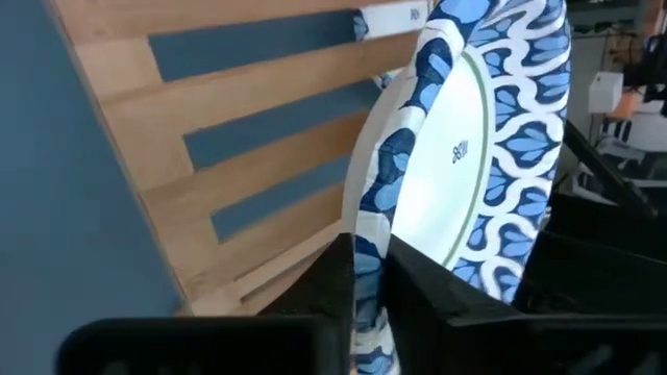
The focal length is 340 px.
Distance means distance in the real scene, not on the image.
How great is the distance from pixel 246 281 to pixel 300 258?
0.025 metres

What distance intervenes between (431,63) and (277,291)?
10.5 cm

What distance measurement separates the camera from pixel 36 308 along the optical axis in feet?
0.309

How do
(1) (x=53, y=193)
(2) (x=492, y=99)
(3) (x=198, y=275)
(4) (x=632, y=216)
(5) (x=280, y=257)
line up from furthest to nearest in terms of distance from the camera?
1. (4) (x=632, y=216)
2. (2) (x=492, y=99)
3. (5) (x=280, y=257)
4. (3) (x=198, y=275)
5. (1) (x=53, y=193)

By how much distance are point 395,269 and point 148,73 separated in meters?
0.085

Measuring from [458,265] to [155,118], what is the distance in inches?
7.09

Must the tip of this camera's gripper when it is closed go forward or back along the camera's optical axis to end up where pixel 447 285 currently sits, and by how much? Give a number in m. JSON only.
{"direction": "back", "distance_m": 0.040}

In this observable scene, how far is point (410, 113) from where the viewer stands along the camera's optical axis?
0.276 feet

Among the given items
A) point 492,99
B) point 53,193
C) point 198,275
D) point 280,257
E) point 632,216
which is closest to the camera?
point 53,193

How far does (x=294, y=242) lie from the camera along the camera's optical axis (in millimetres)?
140

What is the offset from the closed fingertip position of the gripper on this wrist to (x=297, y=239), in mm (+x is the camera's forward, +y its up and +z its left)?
(31, -1, 26)

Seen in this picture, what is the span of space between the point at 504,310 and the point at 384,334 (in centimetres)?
4.2

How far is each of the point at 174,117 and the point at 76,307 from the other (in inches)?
2.54

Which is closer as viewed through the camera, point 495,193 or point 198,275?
point 198,275

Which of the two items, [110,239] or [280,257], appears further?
[280,257]

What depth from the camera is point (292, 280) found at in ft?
0.475

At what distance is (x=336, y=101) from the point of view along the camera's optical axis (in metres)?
0.137

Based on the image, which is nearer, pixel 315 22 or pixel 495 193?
pixel 315 22

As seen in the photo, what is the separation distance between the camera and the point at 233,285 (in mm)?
126

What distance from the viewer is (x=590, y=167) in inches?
21.78

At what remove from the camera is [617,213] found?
21.61 inches

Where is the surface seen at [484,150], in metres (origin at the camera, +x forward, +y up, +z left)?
(0.196, 0.024, -0.086)

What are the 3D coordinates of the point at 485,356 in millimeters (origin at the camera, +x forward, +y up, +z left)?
(46, -23, -20)

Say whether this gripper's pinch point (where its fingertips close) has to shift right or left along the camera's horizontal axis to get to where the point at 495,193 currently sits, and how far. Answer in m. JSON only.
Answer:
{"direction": "right", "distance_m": 0.086}

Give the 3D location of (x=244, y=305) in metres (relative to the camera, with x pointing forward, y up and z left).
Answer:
(0.131, -0.045, 0.036)

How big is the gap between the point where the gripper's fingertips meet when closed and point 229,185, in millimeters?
51

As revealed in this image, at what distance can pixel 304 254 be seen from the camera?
5.76 inches
